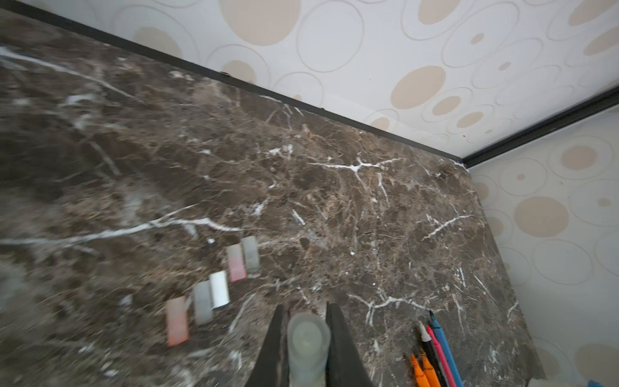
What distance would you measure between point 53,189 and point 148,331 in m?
0.15

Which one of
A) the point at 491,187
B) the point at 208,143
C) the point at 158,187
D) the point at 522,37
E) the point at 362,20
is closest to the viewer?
the point at 158,187

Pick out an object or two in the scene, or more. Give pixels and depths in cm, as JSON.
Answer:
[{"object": "pale cap", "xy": [309, 341], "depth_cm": 7.0}]

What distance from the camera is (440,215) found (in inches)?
19.97

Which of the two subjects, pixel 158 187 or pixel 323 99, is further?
pixel 323 99

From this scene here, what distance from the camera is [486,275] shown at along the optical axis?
52.2 centimetres

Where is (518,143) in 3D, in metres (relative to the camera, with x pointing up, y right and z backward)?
(0.134, 0.613, -0.625)

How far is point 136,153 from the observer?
235mm

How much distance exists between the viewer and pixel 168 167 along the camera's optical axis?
9.70 inches

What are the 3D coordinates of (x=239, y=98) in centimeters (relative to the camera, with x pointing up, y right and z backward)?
(13.5, -10.2, -32.8)

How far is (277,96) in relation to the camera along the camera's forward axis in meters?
0.38

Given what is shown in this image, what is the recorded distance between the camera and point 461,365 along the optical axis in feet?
1.24

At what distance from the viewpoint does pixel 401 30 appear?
334 mm

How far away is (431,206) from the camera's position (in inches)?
19.76

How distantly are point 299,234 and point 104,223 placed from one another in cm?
20.6

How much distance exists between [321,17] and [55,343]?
0.42 metres

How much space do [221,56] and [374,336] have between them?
17.68 inches

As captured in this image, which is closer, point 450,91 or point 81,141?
point 81,141
